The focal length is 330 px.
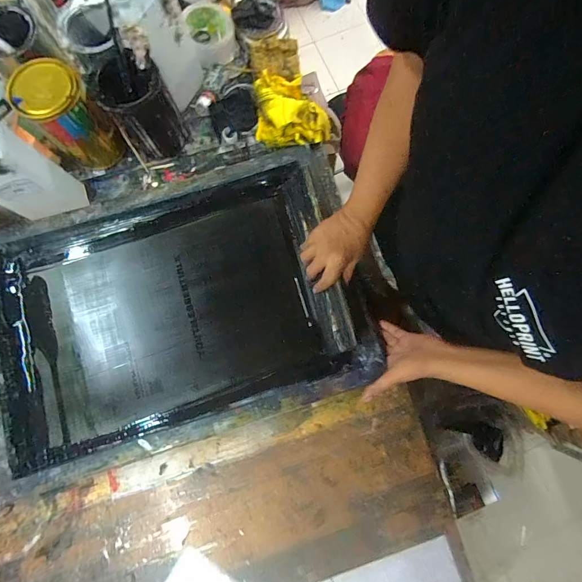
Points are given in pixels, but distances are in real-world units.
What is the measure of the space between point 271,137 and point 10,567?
86.9 cm

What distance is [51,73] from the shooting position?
534 mm

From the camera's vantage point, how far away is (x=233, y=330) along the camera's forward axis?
63.1 centimetres

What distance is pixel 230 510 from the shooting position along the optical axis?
0.570m

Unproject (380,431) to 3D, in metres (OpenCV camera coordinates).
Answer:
(0.163, 0.254, 0.588)

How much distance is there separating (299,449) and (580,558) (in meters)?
1.587

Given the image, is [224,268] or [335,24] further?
[335,24]

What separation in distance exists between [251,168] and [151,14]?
0.256 metres

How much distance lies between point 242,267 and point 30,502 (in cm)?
53.3

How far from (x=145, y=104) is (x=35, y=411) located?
55.0cm

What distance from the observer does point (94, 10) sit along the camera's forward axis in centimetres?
58.6

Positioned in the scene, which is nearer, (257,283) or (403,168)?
(403,168)

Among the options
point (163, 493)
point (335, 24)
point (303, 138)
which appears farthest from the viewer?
point (335, 24)

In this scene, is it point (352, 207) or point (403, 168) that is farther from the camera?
point (352, 207)

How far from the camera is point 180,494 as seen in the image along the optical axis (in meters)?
0.579

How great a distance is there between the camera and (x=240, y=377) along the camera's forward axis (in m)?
0.604

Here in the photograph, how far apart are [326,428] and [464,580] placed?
33.4 cm

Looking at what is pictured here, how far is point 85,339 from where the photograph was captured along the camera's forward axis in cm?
62.6

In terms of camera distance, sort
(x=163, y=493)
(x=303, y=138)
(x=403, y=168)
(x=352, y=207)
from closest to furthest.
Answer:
(x=403, y=168) → (x=352, y=207) → (x=163, y=493) → (x=303, y=138)

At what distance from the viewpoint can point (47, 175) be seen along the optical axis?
55.6 cm

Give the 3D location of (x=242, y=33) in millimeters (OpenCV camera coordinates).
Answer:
(-95, -517, 681)

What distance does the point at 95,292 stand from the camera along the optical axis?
0.642m

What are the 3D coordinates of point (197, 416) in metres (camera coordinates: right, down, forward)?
(-0.160, 0.218, 0.587)
